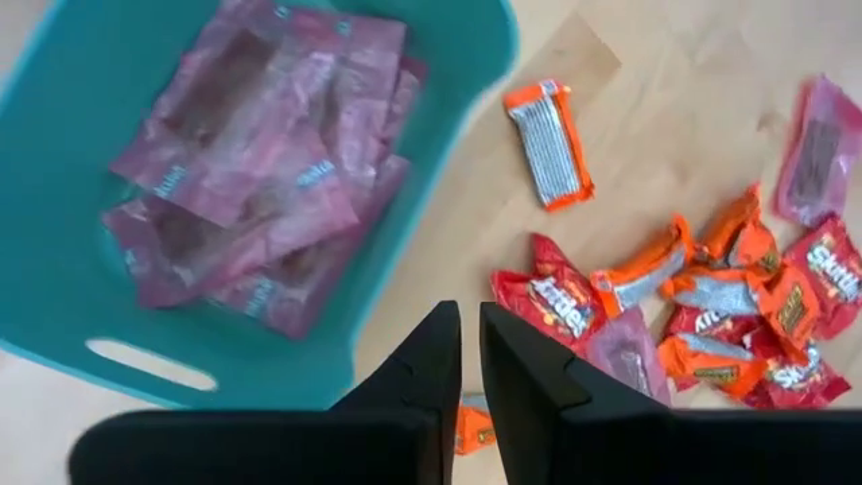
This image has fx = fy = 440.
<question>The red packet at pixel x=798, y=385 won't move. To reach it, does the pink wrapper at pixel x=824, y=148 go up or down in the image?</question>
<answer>Down</answer>
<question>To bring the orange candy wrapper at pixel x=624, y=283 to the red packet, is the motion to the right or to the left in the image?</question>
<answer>Right</answer>
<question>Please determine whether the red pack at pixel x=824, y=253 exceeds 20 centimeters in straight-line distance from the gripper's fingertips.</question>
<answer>Yes</answer>
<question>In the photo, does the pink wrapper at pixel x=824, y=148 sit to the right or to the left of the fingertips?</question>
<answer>Right</answer>
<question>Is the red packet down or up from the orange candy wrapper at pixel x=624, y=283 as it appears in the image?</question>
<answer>Down</answer>
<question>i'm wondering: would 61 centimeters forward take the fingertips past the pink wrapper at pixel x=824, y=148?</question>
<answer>Yes</answer>
